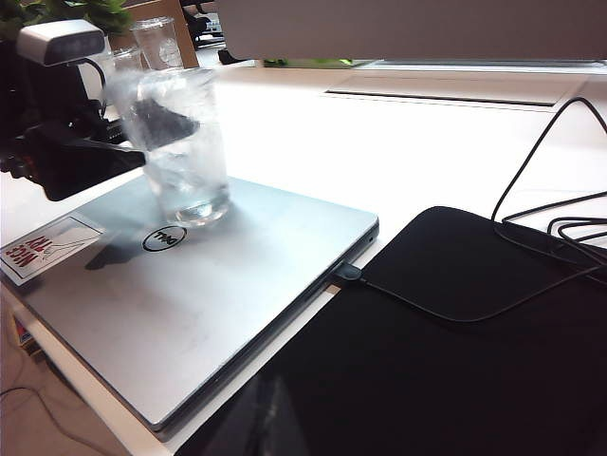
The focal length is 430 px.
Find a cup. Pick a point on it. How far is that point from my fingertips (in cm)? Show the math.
Where the fingertips would meet: pixel (268, 394), depth ≈ 9.6 cm
Cup: pixel (155, 33), depth ≈ 89.6 cm
Ahead = object depth - fingertip depth = 89.6 - 9.6 = 80.0 cm
Right of the fingertips ≈ -30.9 cm
Down from the fingertips ≈ -43.5 cm
Distance = √(ahead² + right² + down²) = √(80.0² + (-30.9)² + (-43.5)²) = 96.2 cm
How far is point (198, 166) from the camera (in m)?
0.367
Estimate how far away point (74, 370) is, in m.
0.296
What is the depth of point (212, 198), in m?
0.396
